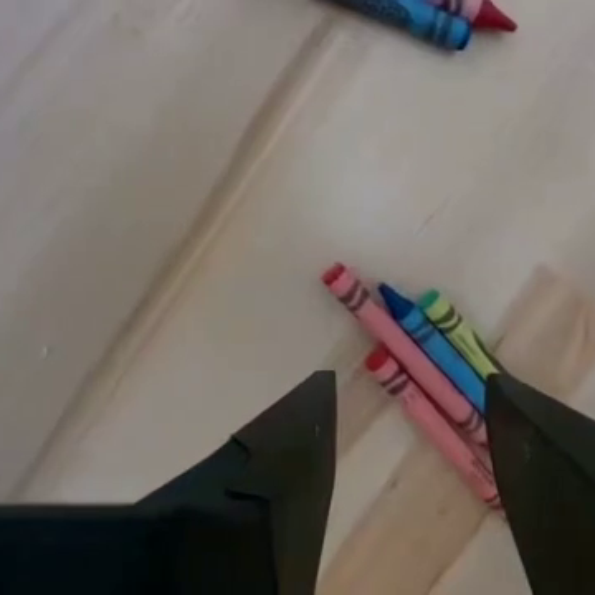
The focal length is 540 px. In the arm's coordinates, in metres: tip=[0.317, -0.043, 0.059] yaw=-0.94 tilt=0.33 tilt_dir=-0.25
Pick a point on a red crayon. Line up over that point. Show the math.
Red crayon: at (344, 283)
Going straight down, the gripper lands at: (345, 335)
Offset right in the image: about 0.000 m
Offset up in the image: about 0.017 m
Image right, in the arm's axes = (cos(yaw), sin(yaw)) = (cos(-0.94), sin(-0.94)) = (0.590, -0.808)
Image up, in the arm's axes = (-sin(yaw), cos(yaw)) = (0.808, 0.590)
Move = offset right * image right + offset up * image up = 0.000 * (0.590, -0.808) + 0.017 * (0.808, 0.590) = (0.014, 0.010) m
Target = tip + move = (0.317, -0.043) + (0.014, 0.010) = (0.331, -0.033) m
Length of the move = sqrt(0.014^2 + 0.010^2) = 0.017 m
Lined up to begin with (within 0.02 m)? 0.017 < 0.02, so yes
